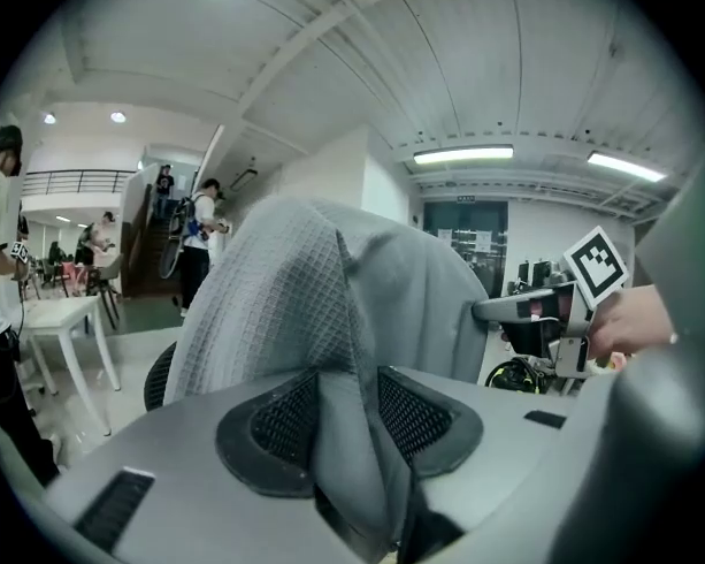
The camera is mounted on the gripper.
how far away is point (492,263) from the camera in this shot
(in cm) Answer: It's 308.8 cm away.
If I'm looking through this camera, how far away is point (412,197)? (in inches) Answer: It's 125.5 in away.
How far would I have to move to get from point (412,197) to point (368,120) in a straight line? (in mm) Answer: 1788 mm or so.
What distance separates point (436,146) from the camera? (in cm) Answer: Roughly 196.5 cm from the viewpoint.
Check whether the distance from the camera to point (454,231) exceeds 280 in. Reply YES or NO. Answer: NO
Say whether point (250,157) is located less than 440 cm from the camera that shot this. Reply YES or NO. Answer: YES
